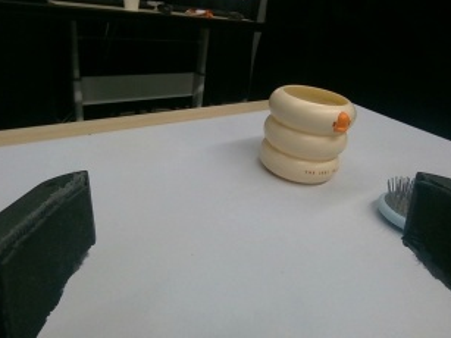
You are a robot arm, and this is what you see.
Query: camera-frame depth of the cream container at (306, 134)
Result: It's about 35.8 centimeters away.
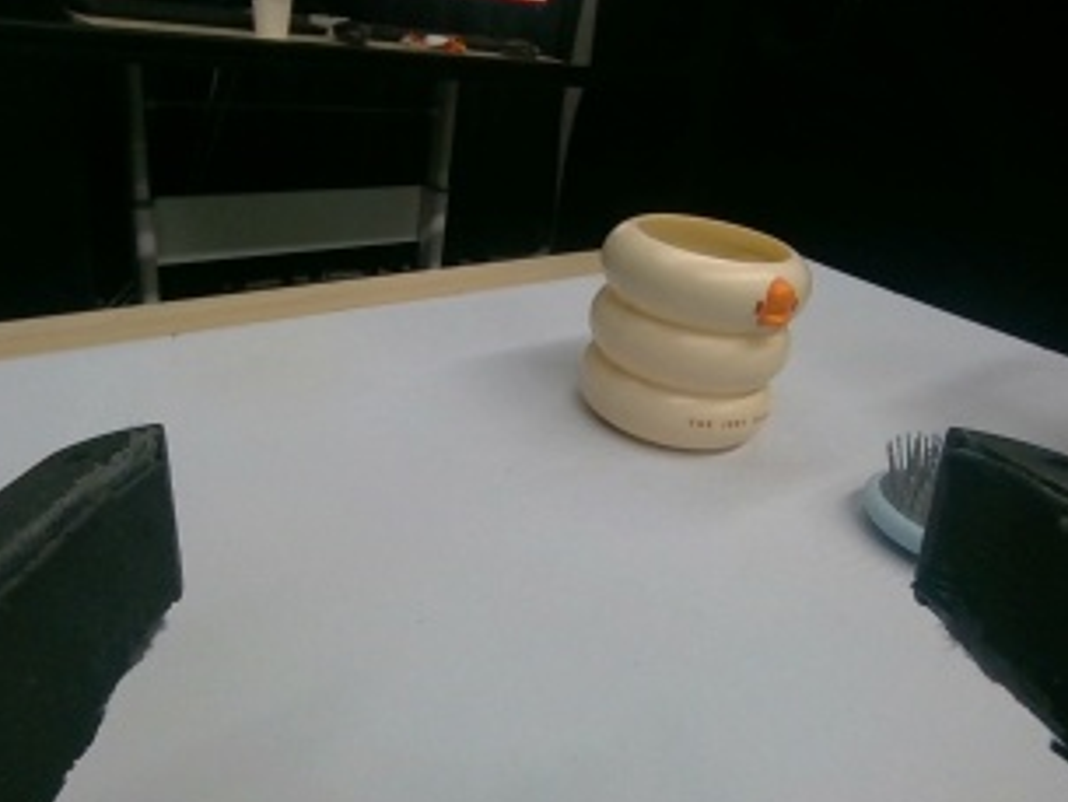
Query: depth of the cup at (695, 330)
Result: It's about 35.4 centimeters away.
